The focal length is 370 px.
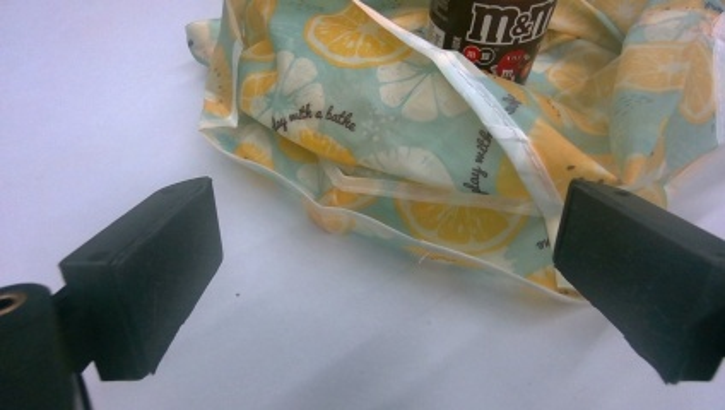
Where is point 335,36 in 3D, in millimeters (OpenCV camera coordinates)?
(-11, -69, 152)

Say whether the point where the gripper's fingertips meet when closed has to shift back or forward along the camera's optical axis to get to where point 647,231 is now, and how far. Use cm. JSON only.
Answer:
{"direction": "back", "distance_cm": 4.2}

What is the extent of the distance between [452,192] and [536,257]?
0.044 metres

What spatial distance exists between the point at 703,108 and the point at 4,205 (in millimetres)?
309

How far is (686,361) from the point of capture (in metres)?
0.064

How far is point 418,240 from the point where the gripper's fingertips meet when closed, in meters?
0.036

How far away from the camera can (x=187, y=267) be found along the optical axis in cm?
7.8

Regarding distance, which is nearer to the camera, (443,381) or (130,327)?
(130,327)

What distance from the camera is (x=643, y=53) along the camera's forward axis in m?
0.163

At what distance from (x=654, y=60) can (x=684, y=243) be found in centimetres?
13.6

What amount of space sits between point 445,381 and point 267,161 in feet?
0.382

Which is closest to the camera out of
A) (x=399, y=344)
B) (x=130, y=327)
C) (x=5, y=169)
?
(x=130, y=327)

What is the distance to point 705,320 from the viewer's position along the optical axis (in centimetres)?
6.1

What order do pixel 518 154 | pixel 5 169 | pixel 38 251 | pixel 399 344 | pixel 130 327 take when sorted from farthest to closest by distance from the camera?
1. pixel 5 169
2. pixel 38 251
3. pixel 399 344
4. pixel 518 154
5. pixel 130 327

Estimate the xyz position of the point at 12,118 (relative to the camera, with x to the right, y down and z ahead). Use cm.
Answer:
(-20.3, -5.0, 21.4)

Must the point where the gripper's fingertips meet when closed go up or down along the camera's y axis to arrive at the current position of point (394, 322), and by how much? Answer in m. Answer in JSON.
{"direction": "down", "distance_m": 0.043}

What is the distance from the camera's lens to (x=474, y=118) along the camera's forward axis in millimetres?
122

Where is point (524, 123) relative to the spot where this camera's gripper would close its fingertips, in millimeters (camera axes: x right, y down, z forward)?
(39, -27, 1)

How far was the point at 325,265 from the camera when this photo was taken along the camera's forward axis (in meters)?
0.156

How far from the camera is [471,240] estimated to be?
152 mm

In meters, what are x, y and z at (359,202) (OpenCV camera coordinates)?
(-0.001, -0.001, 0.154)

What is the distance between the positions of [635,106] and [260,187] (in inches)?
6.47

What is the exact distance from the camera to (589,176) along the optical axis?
0.107m

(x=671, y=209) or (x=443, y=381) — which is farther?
(x=671, y=209)

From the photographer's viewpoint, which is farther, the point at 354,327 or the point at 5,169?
the point at 5,169

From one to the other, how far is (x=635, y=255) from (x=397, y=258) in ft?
0.311

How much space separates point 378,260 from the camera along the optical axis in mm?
157
